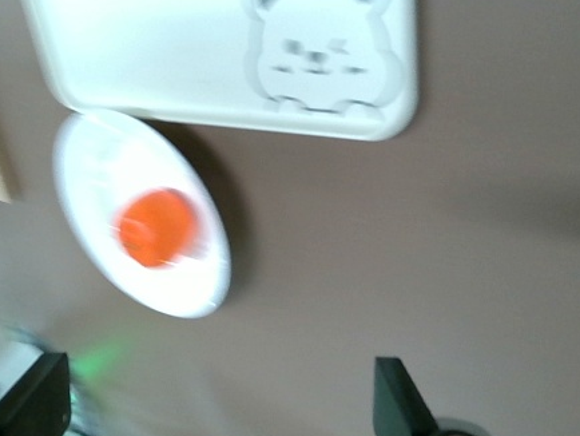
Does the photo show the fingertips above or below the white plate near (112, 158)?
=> below
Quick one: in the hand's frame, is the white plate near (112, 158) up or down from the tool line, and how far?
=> up by 0.040 metres
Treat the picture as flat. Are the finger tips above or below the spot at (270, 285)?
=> below
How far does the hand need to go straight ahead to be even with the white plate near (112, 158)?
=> 0.361 metres
